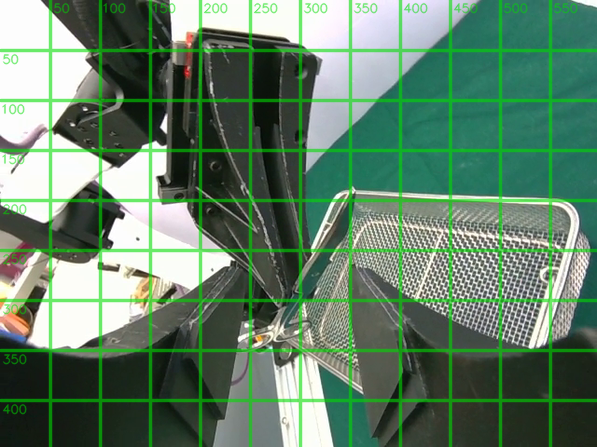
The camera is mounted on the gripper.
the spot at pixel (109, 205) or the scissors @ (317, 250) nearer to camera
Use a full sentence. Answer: Comparing how far the spot at pixel (109, 205) and the scissors @ (317, 250) are from the camera, the nearer is the scissors @ (317, 250).
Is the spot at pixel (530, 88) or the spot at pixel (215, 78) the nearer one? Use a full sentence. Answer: Of the spot at pixel (530, 88) and the spot at pixel (215, 78), nearest the camera position is the spot at pixel (215, 78).
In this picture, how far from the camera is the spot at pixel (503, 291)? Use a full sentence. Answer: Judging by eye, the spot at pixel (503, 291) is 15.8 in from the camera.
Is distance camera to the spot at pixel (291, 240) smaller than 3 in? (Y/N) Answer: N
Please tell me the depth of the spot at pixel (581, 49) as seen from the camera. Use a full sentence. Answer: From the viewpoint of this photo, the spot at pixel (581, 49) is 18.0 in away.
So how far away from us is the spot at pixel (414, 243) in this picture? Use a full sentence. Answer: The scene depth at the spot at pixel (414, 243) is 20.6 in.
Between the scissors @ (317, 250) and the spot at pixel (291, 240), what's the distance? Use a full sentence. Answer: The distance from the scissors @ (317, 250) to the spot at pixel (291, 240) is 1.3 in.
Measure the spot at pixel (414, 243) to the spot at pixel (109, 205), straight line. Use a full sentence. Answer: The distance from the spot at pixel (414, 243) to the spot at pixel (109, 205) is 16.5 in.
